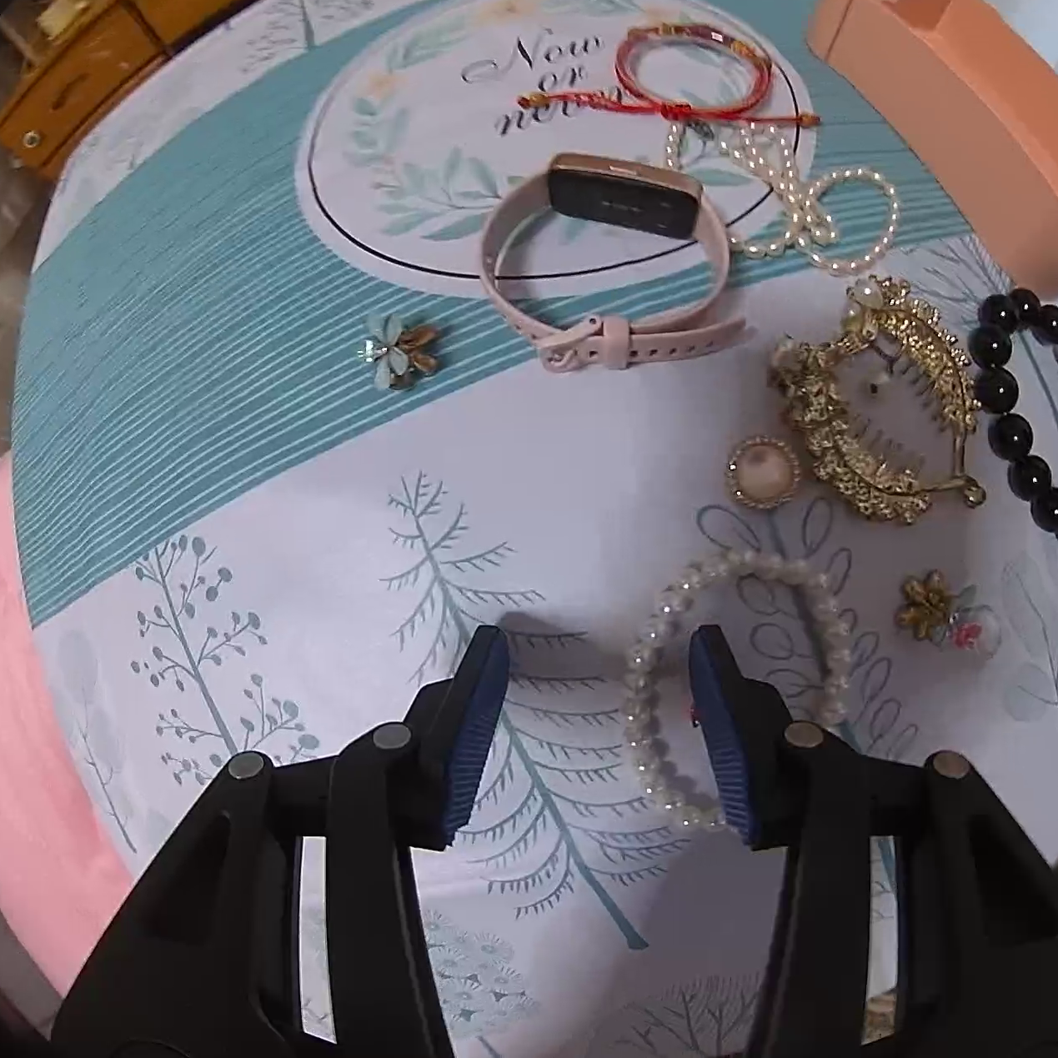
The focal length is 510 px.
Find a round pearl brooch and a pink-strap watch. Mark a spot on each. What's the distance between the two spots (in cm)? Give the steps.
Round pearl brooch: pixel (763, 472), depth ≈ 13.0 cm
Pink-strap watch: pixel (605, 250), depth ≈ 13.9 cm
Difference in the image plane ≈ 7.8 cm
Depth difference = 13.9 - 13.0 = 0.9 cm
Straight-line distance = sqrt(difference in the image plane^2 + depth difference^2) = sqrt(7.8^2 + 0.9^2) = 7.9 cm
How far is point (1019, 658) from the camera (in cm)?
12.6
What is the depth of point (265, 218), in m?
0.14
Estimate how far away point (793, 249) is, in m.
0.14
